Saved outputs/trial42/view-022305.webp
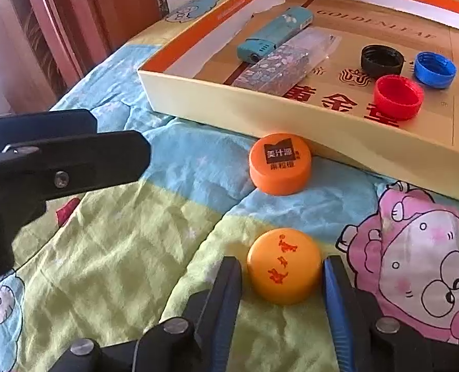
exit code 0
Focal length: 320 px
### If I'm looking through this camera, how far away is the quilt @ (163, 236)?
around 14.8 cm

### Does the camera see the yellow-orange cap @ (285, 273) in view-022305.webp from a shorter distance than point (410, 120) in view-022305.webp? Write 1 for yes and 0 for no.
1

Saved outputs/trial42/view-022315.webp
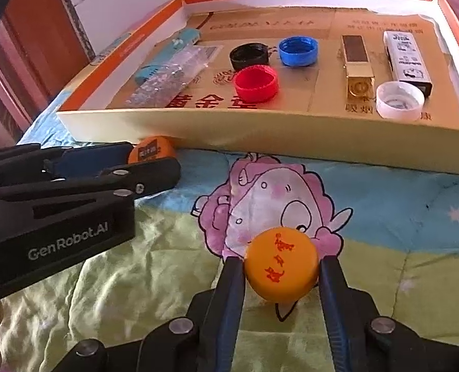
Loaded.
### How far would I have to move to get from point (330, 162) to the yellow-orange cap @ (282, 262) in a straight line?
around 7.1 cm

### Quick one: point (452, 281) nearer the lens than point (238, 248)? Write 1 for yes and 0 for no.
1

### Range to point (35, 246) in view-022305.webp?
around 15.7 cm

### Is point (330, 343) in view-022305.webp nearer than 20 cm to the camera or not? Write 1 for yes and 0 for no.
1

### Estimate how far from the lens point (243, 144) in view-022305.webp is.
around 17.0 cm

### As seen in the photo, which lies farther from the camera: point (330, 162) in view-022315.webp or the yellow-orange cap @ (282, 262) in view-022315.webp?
point (330, 162) in view-022315.webp

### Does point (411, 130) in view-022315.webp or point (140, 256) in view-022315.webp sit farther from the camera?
point (140, 256) in view-022315.webp

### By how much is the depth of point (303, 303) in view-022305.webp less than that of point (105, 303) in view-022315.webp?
3.1 cm

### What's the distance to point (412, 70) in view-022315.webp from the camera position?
around 18.0 cm

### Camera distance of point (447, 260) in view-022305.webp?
around 11.2 cm

